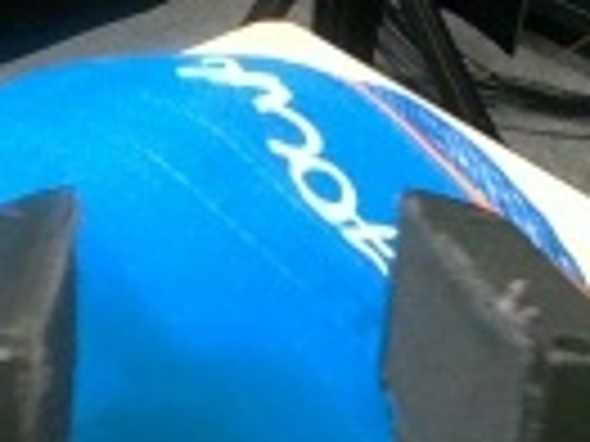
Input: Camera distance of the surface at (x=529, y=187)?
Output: Roughly 55 cm.
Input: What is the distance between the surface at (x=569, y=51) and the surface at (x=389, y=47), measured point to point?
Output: Roughly 31 cm.
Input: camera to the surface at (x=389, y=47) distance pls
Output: Roughly 186 cm.
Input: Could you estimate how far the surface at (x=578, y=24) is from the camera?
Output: Roughly 163 cm.
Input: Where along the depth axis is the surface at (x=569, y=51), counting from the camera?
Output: Roughly 183 cm.
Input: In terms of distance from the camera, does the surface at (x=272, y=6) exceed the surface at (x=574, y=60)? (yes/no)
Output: No.
